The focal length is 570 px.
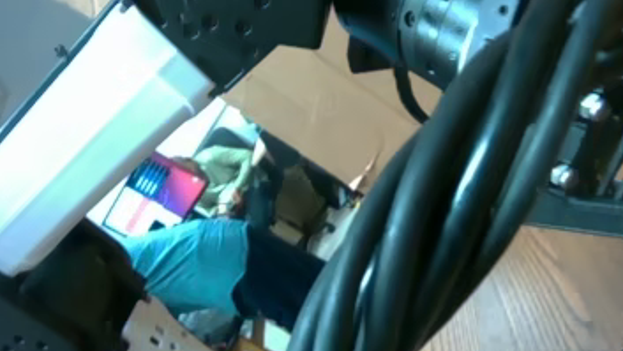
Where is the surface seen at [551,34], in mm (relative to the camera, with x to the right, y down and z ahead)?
(33, -19, 78)

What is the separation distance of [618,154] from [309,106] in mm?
744

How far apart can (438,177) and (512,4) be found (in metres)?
0.14

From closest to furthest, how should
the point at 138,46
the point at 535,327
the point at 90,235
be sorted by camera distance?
the point at 138,46
the point at 90,235
the point at 535,327

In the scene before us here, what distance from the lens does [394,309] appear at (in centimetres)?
6.9

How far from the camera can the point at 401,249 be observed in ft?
0.23

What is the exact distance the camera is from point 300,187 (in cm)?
375.6

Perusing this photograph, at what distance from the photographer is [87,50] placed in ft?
0.85

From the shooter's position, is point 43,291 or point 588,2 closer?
point 588,2

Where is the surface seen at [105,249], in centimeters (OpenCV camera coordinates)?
(-13.6, 4.9, 38.0)

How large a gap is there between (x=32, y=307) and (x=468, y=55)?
0.28 meters

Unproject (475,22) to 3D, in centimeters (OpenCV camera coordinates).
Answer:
(5.7, -5.3, 19.9)

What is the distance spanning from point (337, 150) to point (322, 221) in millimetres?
2968

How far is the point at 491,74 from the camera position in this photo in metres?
0.08

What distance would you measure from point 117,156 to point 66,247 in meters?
0.11

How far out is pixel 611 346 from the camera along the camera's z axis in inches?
17.98

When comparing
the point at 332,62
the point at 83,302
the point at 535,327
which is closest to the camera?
the point at 83,302

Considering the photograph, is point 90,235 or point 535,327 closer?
point 90,235

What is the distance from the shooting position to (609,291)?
0.49m

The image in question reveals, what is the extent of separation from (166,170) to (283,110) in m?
2.65

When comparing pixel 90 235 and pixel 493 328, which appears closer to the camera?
pixel 90 235

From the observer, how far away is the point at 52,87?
0.893 ft

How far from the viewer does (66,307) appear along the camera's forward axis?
33.8 cm
